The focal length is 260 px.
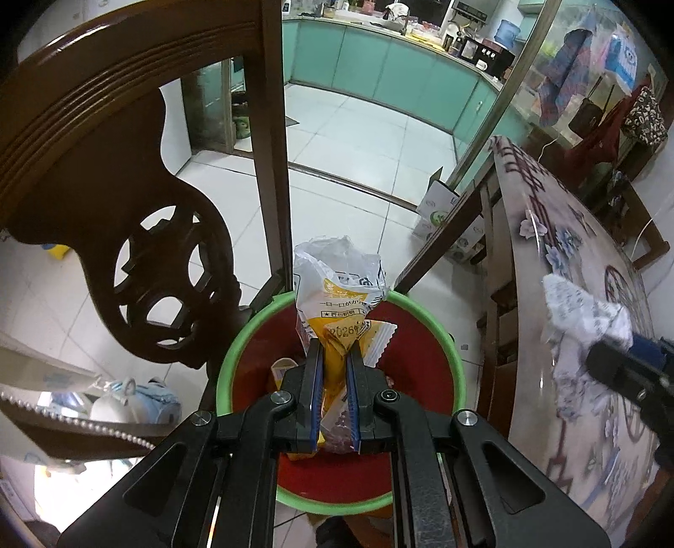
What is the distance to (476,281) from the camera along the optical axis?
3.821 feet

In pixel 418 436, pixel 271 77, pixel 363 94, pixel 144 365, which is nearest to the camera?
pixel 418 436

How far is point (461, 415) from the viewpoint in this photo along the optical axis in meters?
0.065

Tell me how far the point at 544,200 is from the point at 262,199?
19.60 inches

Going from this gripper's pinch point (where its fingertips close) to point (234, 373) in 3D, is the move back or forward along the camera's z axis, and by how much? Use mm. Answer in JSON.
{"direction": "forward", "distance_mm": 82}

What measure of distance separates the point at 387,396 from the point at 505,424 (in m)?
0.258

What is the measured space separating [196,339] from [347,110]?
2.176 metres

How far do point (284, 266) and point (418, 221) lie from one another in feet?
3.095

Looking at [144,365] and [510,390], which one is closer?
[510,390]

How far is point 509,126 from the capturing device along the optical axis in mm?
787

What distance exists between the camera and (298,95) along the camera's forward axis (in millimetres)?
1876

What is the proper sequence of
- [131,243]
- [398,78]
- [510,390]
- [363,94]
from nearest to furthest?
1. [131,243]
2. [510,390]
3. [398,78]
4. [363,94]

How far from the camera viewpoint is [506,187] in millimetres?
368

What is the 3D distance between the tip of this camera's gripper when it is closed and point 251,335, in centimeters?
13.2

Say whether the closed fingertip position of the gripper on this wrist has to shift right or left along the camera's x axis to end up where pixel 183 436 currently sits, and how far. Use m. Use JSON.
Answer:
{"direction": "left", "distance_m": 0.042}

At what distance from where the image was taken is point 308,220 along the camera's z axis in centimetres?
117.0

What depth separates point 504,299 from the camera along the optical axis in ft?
1.078

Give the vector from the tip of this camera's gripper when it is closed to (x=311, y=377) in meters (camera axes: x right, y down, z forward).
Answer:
(-0.007, 0.001, -0.041)

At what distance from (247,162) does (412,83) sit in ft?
5.503

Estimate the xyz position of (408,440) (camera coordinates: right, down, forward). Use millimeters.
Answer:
(21, 45, 59)

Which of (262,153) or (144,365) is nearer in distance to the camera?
(262,153)

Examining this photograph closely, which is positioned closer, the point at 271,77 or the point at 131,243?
the point at 131,243

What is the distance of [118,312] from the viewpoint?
148 millimetres

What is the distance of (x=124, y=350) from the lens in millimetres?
729

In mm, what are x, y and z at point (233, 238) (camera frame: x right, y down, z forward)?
(-425, -167, 1057)

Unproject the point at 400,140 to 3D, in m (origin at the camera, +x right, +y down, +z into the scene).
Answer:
(0.529, -1.050, 1.733)

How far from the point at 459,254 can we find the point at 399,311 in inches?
42.54
